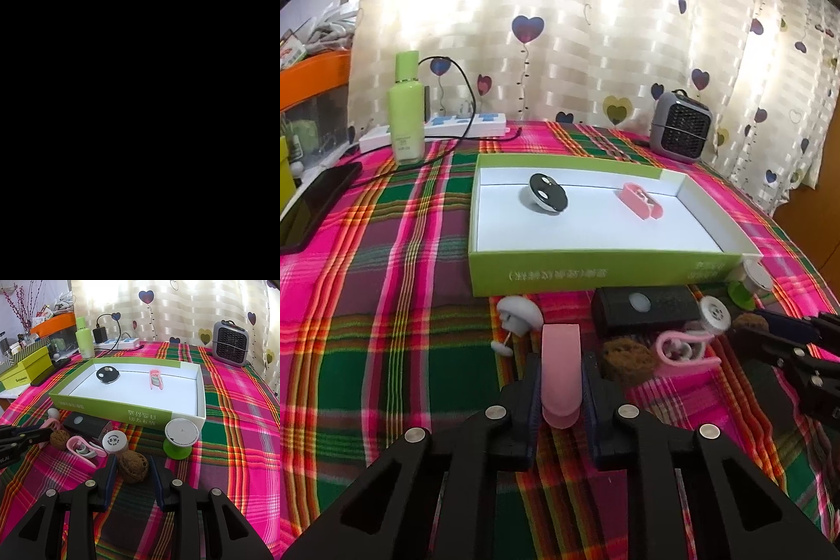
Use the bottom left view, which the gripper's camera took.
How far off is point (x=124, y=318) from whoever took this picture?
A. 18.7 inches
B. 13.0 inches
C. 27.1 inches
A. 18.7 inches

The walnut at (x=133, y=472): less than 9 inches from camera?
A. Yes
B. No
A. Yes

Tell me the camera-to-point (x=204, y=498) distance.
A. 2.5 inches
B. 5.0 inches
A. 2.5 inches

